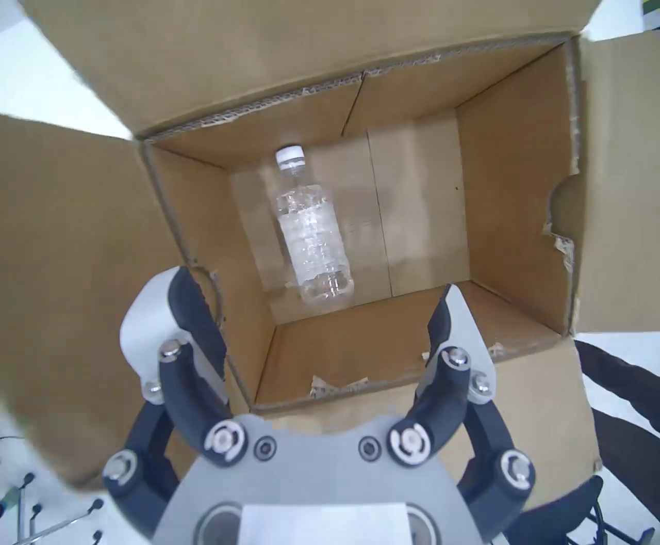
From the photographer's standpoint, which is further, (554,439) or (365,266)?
(365,266)

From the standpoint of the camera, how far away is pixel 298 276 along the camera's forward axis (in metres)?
0.288

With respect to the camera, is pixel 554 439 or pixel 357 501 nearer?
pixel 357 501

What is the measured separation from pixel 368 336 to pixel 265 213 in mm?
197

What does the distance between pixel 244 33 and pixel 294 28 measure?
2.5cm

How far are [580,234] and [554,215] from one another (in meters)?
0.025

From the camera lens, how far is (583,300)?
19.4cm

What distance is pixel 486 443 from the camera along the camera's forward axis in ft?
0.222

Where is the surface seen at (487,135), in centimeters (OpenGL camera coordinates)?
(17.4, 14.6, -24.9)

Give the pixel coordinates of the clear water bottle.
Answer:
(312, 233)

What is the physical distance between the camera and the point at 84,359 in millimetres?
96

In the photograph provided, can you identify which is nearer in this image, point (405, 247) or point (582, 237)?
point (582, 237)

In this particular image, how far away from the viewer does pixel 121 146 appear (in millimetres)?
142

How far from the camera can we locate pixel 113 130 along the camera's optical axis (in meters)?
0.280

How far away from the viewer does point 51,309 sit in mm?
88

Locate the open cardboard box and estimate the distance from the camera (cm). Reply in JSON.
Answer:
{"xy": [516, 205], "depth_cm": 23.2}

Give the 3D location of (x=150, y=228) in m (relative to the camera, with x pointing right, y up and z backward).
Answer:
(-0.107, 0.029, -0.150)

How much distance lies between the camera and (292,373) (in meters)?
0.250

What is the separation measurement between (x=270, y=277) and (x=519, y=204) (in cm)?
29.2
